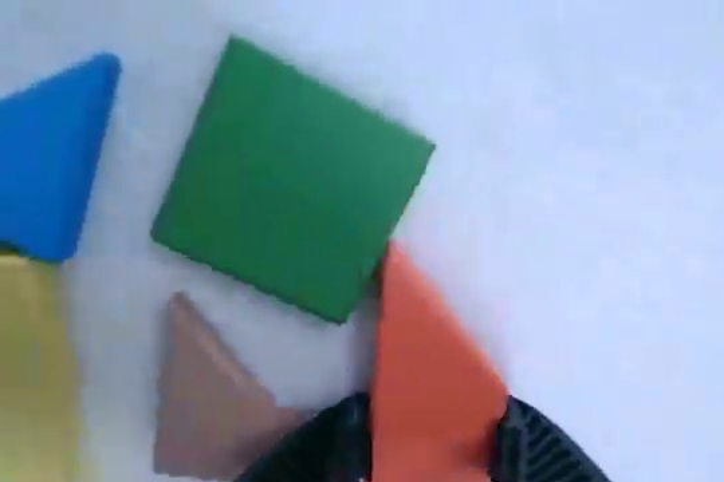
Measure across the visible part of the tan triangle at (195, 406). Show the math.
Actual size ~ 2.3 cm
Edges: (154, 452), (239, 359)
Apparent size = sqrt((239 - 154)**2 + (452 - 359)**2) = 126 px
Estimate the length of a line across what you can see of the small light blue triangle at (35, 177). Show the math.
Actual size ~ 2.8 cm
Edges: (17, 251), (63, 72)
Apparent size = sqrt((63 - 17)**2 + (251 - 72)**2) = 185 px
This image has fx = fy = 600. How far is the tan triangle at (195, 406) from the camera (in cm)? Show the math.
Distance = focal length * actual size / apparent size = 600 * 2.3 / 126 = 11.0 cm
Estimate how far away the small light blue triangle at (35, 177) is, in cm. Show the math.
Distance = focal length * actual size / apparent size = 600 * 2.8 / 185 = 9.1 cm
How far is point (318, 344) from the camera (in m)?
0.11
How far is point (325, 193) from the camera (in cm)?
9.6
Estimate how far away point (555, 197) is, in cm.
10.6
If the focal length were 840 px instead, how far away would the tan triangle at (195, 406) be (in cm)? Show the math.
Distance = focal length * actual size / apparent size = 840 * 2.3 / 126 = 15.3 cm
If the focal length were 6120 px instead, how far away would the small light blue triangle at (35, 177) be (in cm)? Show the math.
Distance = focal length * actual size / apparent size = 6120 * 2.8 / 185 = 92.6 cm
